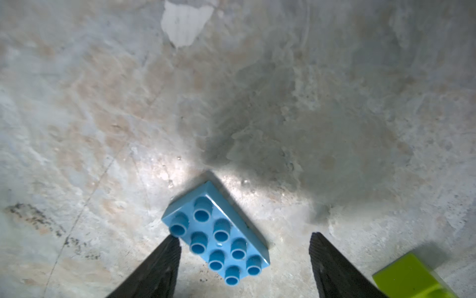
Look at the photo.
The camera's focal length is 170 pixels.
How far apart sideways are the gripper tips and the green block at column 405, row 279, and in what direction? 0.105 m to the right
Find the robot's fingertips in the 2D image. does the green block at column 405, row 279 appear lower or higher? lower
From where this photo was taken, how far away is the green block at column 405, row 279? 0.108 m
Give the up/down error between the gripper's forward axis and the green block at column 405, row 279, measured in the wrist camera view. 0.032 m down
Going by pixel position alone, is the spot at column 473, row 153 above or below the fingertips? above
